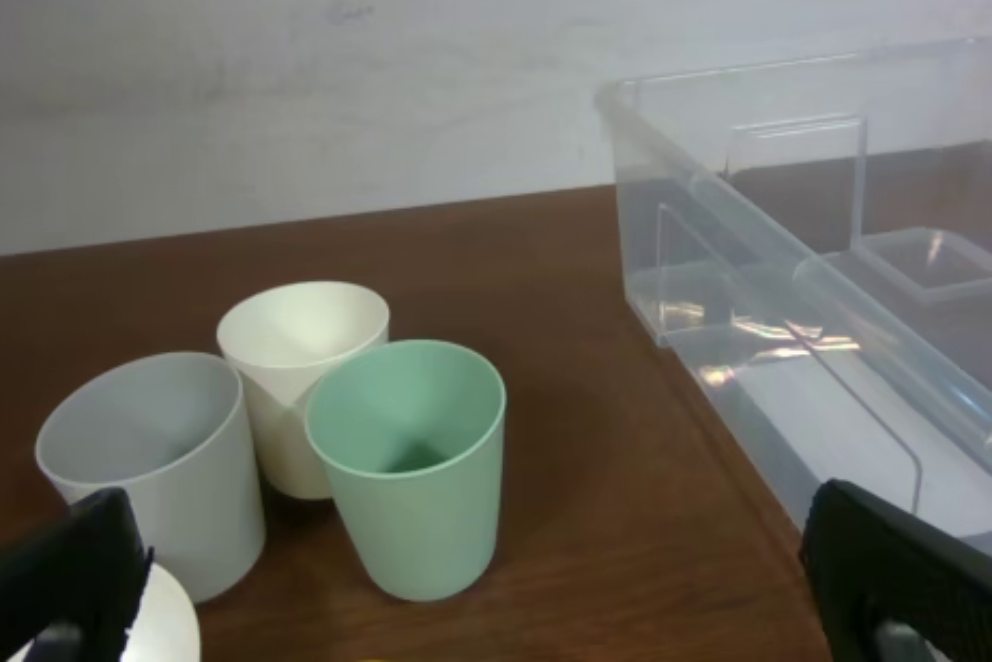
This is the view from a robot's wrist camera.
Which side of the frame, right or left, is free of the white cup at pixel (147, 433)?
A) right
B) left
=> A
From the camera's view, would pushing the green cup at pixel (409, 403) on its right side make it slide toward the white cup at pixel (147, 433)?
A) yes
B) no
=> A
